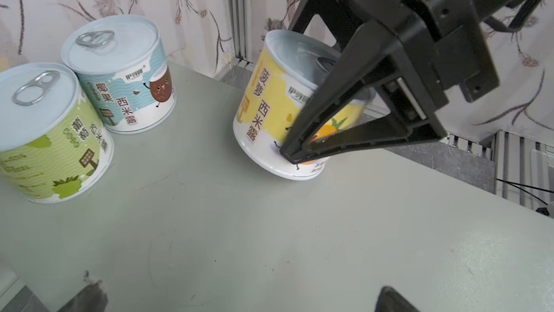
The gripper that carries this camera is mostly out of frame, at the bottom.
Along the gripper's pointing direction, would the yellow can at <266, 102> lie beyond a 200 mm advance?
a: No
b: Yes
a
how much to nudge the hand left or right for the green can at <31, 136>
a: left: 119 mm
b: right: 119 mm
a
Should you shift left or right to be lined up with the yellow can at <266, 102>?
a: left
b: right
b
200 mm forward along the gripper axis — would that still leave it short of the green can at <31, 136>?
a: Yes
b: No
b
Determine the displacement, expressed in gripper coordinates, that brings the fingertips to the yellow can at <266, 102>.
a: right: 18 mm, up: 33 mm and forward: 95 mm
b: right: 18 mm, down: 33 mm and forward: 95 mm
a
